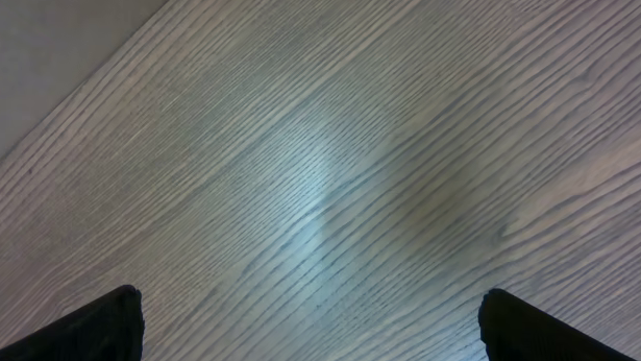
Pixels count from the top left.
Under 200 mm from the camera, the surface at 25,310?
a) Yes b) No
b

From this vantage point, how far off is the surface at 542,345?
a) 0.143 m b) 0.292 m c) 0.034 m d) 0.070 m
d

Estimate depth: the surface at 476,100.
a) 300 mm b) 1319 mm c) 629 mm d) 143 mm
a

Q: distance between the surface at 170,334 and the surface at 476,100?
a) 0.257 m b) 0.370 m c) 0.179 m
b

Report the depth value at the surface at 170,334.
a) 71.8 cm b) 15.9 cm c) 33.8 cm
c

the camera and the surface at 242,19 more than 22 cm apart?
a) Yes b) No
a

